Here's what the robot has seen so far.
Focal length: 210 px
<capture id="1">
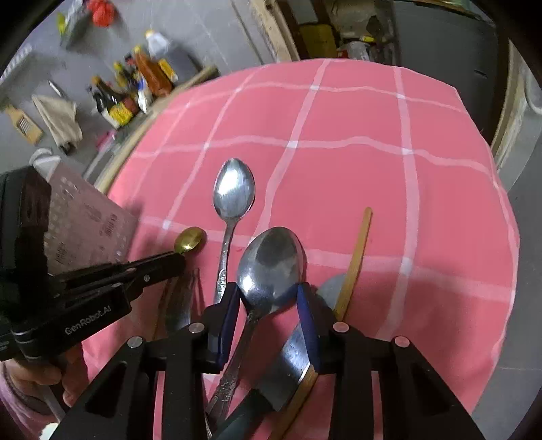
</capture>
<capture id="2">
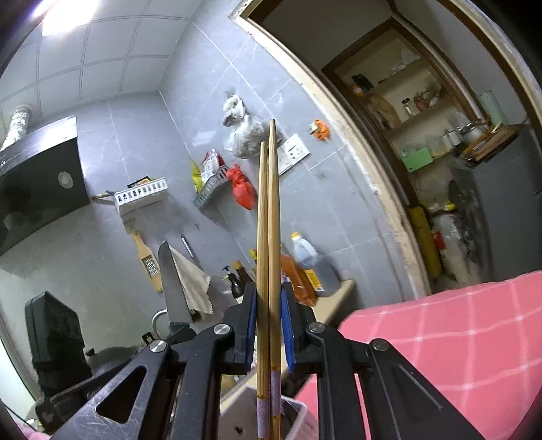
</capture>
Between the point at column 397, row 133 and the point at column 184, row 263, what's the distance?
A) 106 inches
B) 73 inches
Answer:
B)
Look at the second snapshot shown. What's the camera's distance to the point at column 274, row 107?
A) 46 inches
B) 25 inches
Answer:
B)
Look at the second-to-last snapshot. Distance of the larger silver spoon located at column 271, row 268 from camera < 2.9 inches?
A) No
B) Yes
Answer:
A)
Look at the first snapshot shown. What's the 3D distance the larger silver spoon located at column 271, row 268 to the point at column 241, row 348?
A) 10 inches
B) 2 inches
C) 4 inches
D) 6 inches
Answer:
B)
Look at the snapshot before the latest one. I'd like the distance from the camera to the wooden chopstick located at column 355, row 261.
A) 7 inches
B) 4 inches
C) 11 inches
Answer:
B)
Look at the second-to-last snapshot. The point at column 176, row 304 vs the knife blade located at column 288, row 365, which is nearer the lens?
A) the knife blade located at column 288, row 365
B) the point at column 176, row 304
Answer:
A)
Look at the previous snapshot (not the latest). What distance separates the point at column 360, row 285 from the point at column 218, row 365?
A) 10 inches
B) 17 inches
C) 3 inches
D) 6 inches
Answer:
C)
